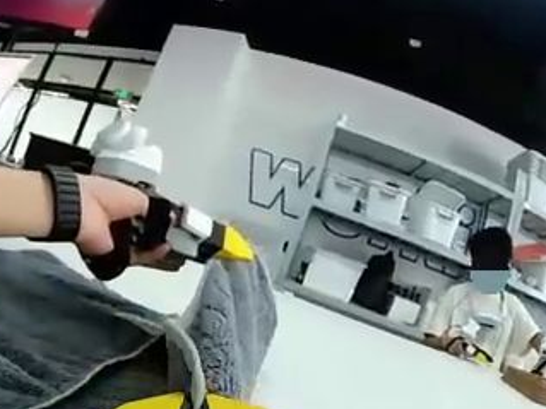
The spot at pixel (48,375) has a depth from the camera of 6.9 inches.
From where the picture was taken, the spot at pixel (72,185) is about 9.4 inches away.
Measured in 3D, the distance from the spot at pixel (14,252) to the spot at pixel (389,274) is 97.3 inches.
The distance from the camera to the spot at pixel (48,141) exceeds that to the spot at pixel (14,252) by 116.7 inches.
